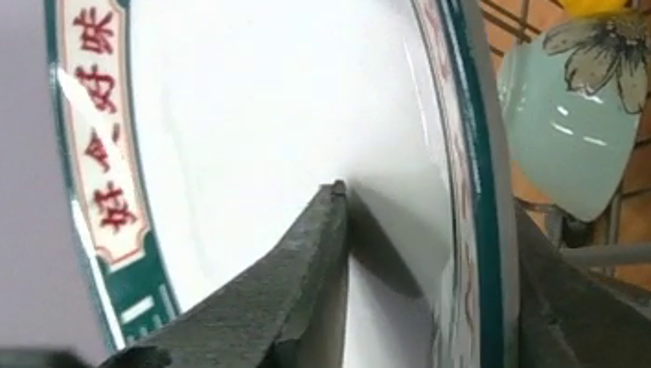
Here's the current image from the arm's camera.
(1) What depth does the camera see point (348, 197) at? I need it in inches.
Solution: 5.7
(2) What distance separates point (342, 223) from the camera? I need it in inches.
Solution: 4.9
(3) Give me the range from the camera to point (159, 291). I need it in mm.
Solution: 239
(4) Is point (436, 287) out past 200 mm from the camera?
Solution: no
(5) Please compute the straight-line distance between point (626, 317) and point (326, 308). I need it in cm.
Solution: 3.7
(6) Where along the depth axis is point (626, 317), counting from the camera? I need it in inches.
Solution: 3.4
